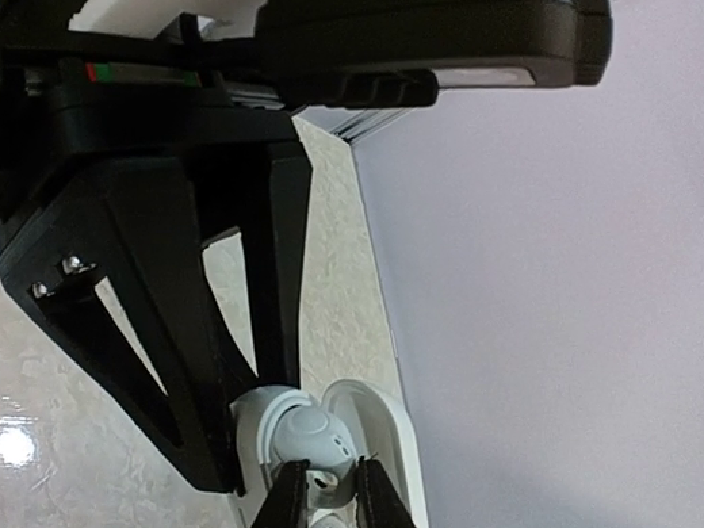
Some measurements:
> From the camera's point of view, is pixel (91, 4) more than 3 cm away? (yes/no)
Yes
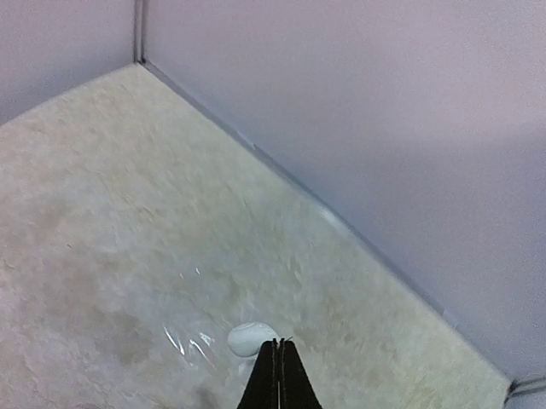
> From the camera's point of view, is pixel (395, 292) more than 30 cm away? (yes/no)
Yes
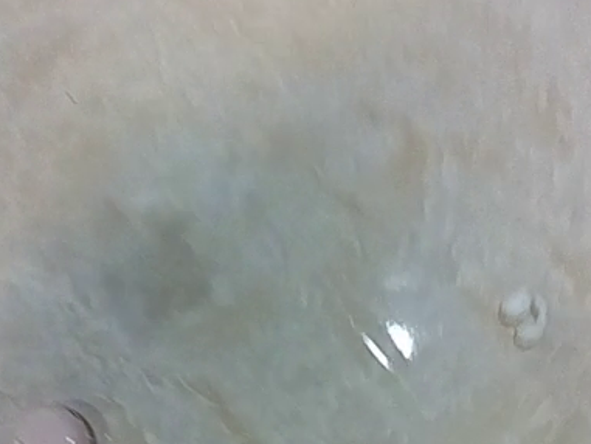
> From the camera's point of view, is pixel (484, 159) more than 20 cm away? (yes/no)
Yes
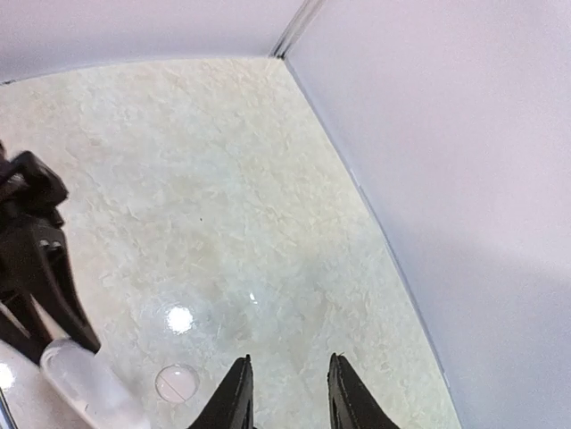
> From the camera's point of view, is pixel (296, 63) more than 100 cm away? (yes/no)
No
